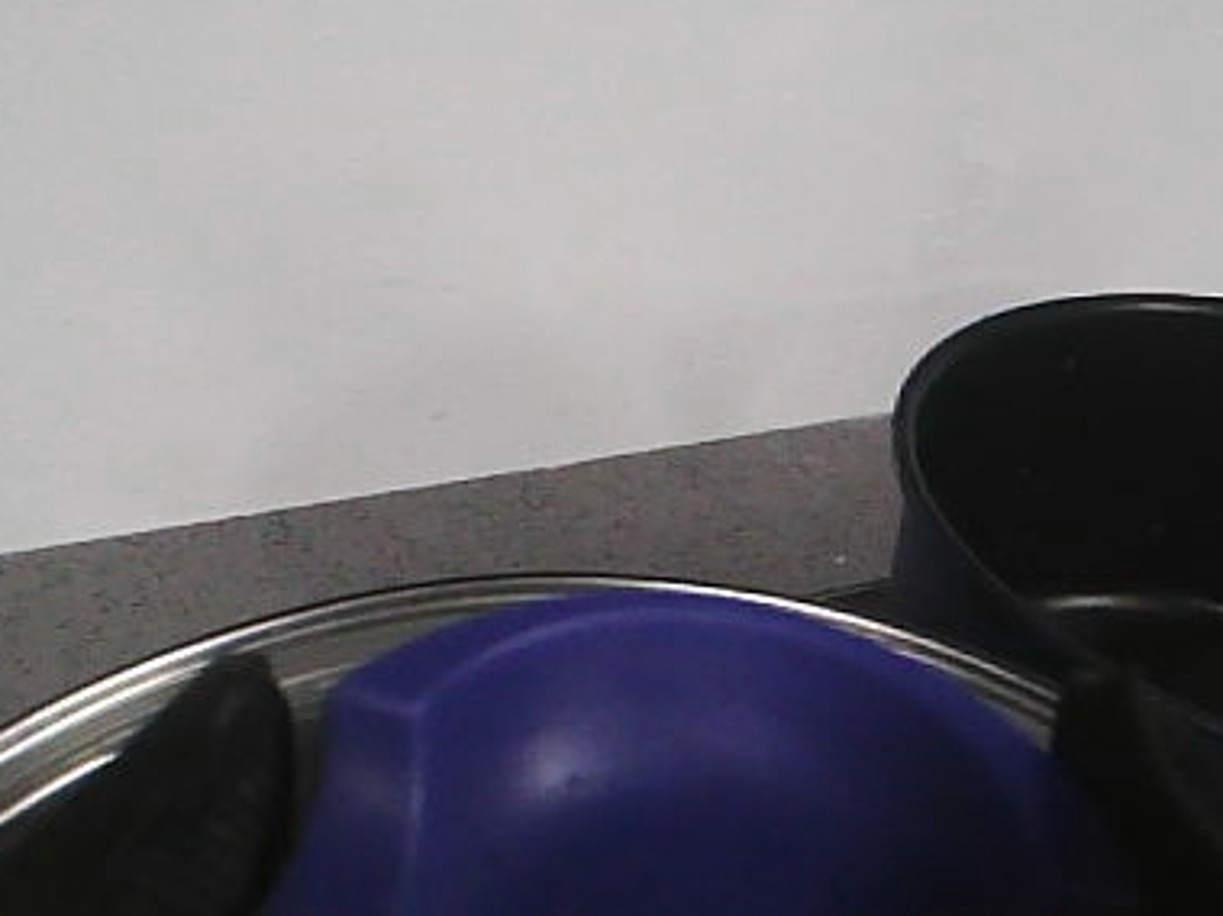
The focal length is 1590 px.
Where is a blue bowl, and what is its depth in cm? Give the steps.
Position in the image: (669, 882)
Edge pixels: (282, 878), (1118, 878)
Apparent size = 1118 - 282 = 836 px
Actual size ≈ 4.8 cm
Distance from the camera = focal length * actual size / apparent size = 1590 * 4.8 / 836 = 9.1 cm
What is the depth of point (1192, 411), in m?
0.393
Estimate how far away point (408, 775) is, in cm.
9.7
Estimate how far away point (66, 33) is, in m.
0.416
